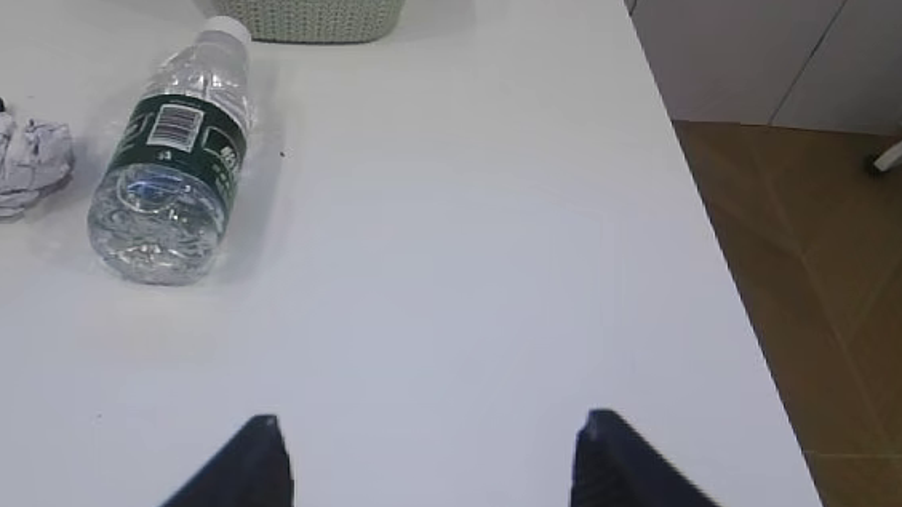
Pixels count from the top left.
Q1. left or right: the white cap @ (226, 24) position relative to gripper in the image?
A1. Left

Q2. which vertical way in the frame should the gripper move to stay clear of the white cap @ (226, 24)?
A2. Down

